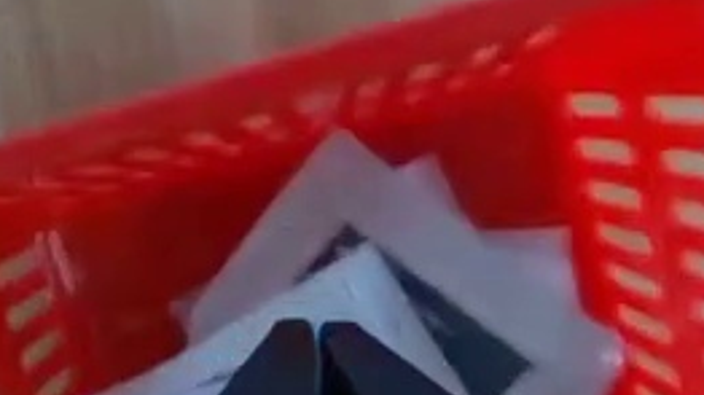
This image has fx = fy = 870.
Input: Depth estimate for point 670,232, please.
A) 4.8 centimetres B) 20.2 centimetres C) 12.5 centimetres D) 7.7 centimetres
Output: C
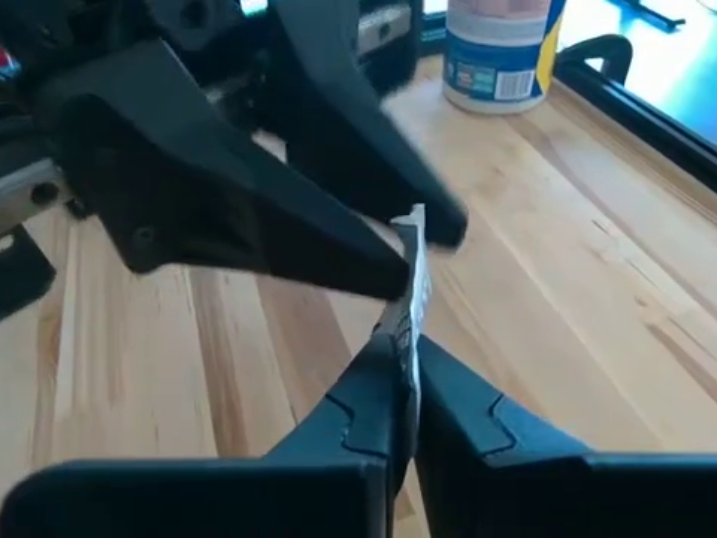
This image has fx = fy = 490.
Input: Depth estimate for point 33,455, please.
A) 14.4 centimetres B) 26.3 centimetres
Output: B
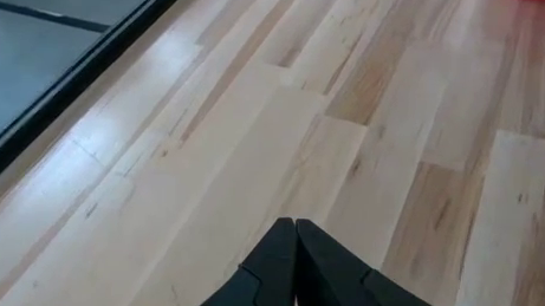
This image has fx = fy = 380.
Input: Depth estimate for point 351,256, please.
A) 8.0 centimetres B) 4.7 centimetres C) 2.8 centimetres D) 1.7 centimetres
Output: A
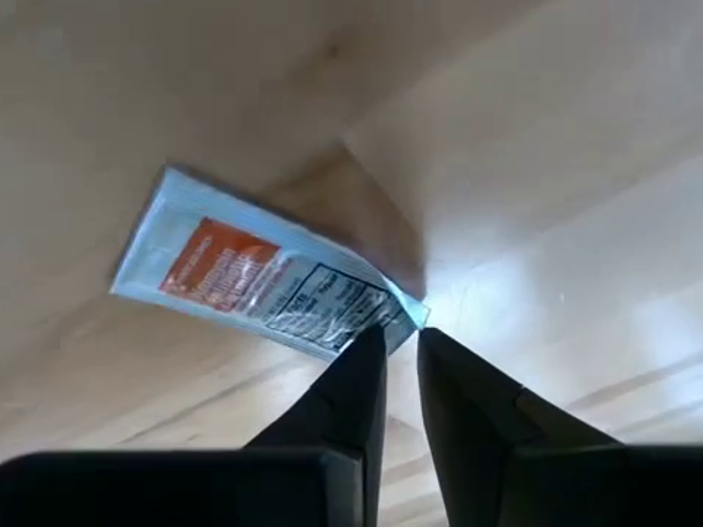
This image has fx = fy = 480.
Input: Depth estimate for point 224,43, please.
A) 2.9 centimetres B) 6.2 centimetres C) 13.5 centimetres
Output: B
